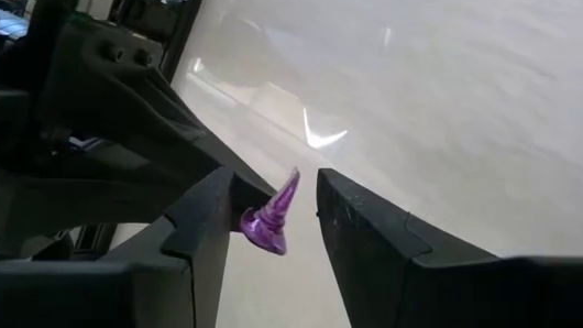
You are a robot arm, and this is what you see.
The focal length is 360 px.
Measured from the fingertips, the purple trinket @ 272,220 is 1.0cm away.
